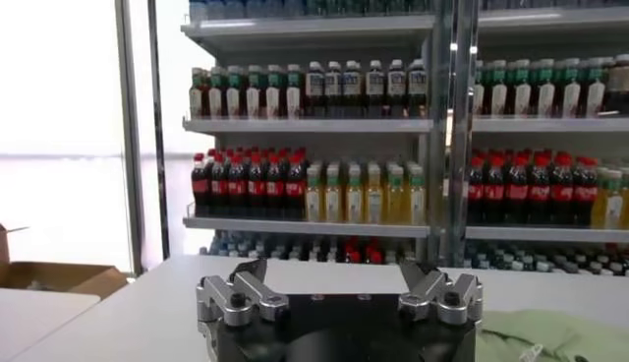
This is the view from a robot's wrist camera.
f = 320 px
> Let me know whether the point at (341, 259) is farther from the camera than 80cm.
Yes
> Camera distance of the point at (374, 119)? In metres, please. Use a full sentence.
The distance from the camera to the point at (374, 119) is 1.136m.
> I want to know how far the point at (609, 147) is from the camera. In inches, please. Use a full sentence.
Along the camera's viewing axis, the point at (609, 147) is 53.8in out.
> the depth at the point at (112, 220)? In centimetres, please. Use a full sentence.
The estimated depth of the point at (112, 220) from the camera is 205.2cm.
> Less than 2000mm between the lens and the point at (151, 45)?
Yes
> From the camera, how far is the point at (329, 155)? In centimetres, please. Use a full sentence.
The distance between the lens and the point at (329, 155) is 146.2cm.
